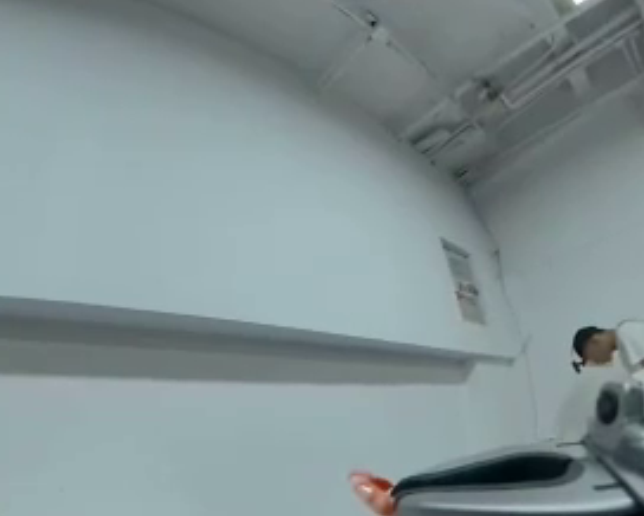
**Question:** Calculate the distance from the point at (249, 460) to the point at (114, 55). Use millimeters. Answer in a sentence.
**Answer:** The point at (249, 460) and the point at (114, 55) sit about 1387 millimeters from each other.

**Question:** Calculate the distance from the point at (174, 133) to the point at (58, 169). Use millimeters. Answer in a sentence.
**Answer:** The point at (174, 133) and the point at (58, 169) sit about 393 millimeters from each other.

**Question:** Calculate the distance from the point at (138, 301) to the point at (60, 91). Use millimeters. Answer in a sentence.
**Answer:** The point at (138, 301) and the point at (60, 91) sit about 688 millimeters from each other.

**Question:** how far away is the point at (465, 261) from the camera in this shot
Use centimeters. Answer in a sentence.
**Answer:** The point at (465, 261) appears at a camera distance of 218.3 centimeters.

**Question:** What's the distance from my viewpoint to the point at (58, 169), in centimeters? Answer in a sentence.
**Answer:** The camera is separated from the point at (58, 169) by 76.0 centimeters.

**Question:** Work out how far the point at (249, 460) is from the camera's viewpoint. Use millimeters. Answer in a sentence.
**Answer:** The point at (249, 460) lies at roughly 900 millimeters from the camera.

